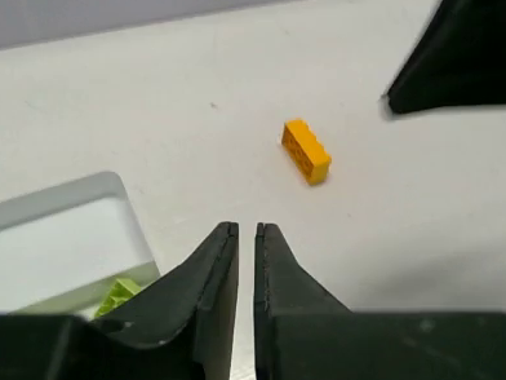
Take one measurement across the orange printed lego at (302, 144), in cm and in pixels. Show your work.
True size: about 6.8 cm
Opposite edges: (288, 123), (324, 178)
Size in the image = sqrt((324 - 288)^2 + (178 - 123)^2) = 66 px
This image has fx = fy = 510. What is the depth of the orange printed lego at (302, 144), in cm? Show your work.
Distance = focal length * true size / size in the image = 510 * 6.8 / 66 = 52.5 cm
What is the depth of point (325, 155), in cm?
50.7
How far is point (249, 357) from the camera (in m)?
0.41
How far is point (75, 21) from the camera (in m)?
0.61
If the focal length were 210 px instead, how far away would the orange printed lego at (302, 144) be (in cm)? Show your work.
Distance = focal length * true size / size in the image = 210 * 6.8 / 66 = 21.6 cm
